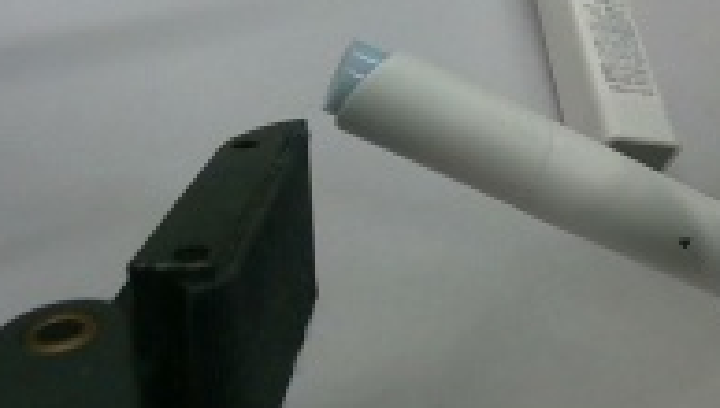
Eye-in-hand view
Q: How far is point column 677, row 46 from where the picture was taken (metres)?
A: 0.239 m
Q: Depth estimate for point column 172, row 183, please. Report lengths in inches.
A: 6.7 in
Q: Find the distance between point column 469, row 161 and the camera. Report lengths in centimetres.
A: 10.4 cm
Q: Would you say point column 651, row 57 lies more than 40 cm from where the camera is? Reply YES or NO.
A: NO
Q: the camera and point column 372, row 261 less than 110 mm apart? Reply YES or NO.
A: NO
